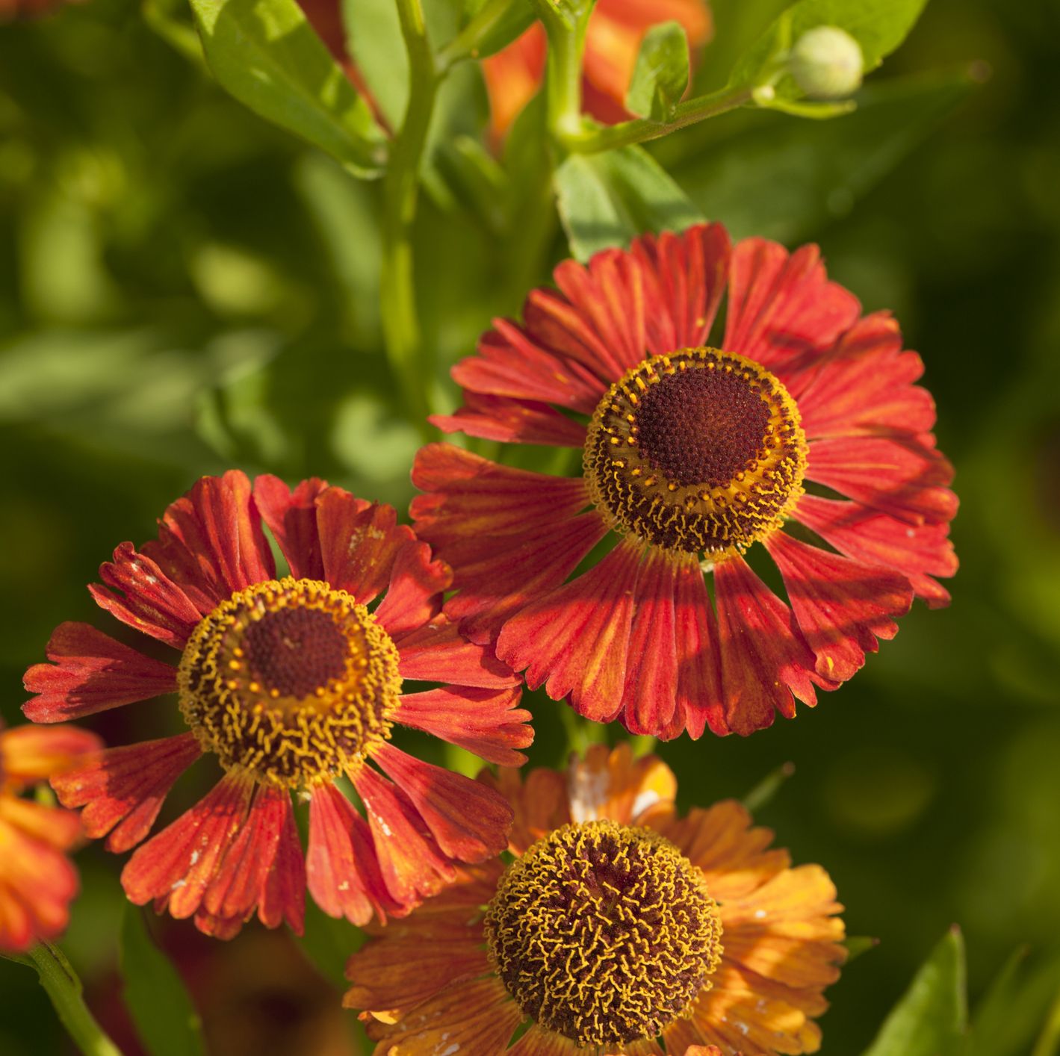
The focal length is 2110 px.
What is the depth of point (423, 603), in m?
0.179
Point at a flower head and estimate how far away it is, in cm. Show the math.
Pixel: (284, 709)
Edge pixels: (153, 543), (428, 891)
Apparent size = sqrt((428 - 153)^2 + (891 - 543)^2) = 444 px
Actual size ≈ 3.7 cm
Depth = focal length * actual size / apparent size = 2110 * 3.7 / 444 = 17.6 cm
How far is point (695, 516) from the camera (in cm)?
19.1
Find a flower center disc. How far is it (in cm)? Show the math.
Pixel: (603, 933)
Edge pixels: (491, 904), (718, 963)
Apparent size = sqrt((718 - 491)^2 + (963 - 904)^2) = 235 px
Actual size ≈ 2.0 cm
Depth = focal length * actual size / apparent size = 2110 * 2.0 / 235 = 18.0 cm
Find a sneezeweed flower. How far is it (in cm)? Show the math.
Pixel: (692, 487)
Edge pixels: (447, 558), (934, 411)
Apparent size = sqrt((934 - 447)^2 + (558 - 411)^2) = 509 px
Actual size ≈ 4.6 cm
Depth = focal length * actual size / apparent size = 2110 * 4.6 / 509 = 19.1 cm
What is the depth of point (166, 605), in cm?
17.7
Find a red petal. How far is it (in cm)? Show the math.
Pixel: (653, 651)
Edge pixels: (649, 732), (655, 547)
Apparent size = sqrt((655 - 649)^2 + (732 - 547)^2) = 185 px
Actual size ≈ 1.6 cm
Depth = focal length * actual size / apparent size = 2110 * 1.6 / 185 = 18.2 cm
